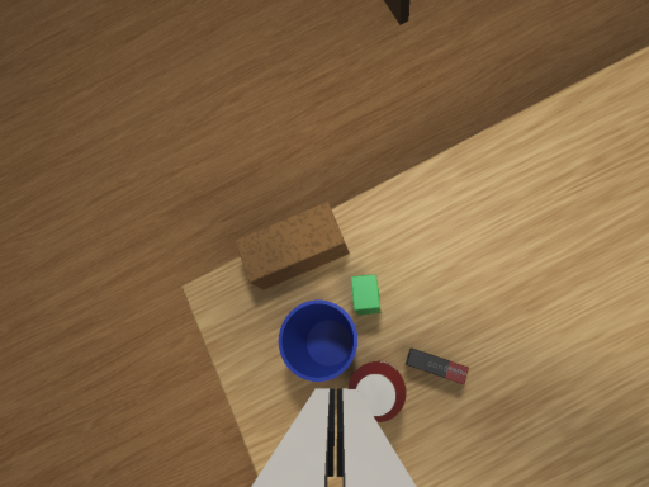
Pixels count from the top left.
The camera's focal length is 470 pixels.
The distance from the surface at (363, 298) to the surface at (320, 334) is 7.7 cm.
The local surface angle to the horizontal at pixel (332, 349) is 0 deg.
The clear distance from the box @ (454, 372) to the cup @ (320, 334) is 5.0 cm.
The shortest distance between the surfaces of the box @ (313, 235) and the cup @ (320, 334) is 4.7 cm.
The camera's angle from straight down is 16 deg.
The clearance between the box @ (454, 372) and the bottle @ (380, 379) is 0.9 cm.
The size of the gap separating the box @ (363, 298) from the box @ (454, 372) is 4.5 cm.
